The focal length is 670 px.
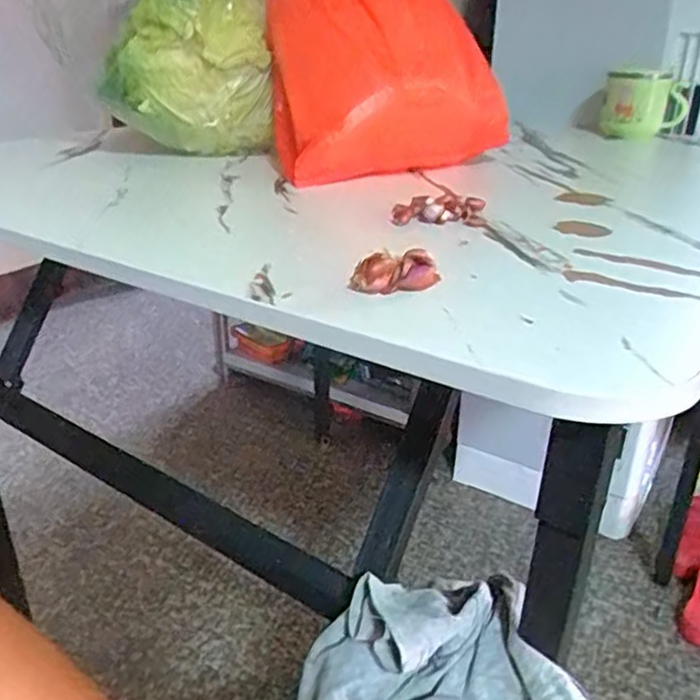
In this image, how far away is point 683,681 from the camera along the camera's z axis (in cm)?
92.1

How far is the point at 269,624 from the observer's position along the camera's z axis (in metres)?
1.027

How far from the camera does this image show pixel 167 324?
6.308 feet

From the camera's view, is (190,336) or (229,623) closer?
(229,623)

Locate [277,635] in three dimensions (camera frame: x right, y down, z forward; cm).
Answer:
(-10.9, 42.7, 100.7)

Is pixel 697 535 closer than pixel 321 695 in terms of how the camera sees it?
No

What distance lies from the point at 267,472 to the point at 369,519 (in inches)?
9.77

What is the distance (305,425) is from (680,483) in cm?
75.3

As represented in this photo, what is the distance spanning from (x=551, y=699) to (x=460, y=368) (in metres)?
0.198

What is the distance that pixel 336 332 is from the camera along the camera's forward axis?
340mm

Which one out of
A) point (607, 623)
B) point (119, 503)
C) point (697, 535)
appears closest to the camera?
point (607, 623)

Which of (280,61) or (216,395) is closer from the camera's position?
(280,61)

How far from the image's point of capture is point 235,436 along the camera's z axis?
4.852ft

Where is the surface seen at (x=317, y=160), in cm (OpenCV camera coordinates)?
(-3.0, -17.7, 62.9)

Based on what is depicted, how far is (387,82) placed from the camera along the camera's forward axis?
0.606m

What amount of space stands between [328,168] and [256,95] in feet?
0.443

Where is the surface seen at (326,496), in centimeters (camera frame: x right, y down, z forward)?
(-4.6, 28.3, 130.1)

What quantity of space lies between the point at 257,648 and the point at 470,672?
676 mm

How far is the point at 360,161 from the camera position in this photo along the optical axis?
2.158 ft

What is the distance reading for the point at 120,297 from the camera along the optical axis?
2093 millimetres

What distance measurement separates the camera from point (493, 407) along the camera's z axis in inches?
47.72

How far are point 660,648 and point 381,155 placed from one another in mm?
809

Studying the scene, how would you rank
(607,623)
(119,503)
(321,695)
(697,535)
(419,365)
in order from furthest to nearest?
(119,503) → (697,535) → (607,623) → (321,695) → (419,365)
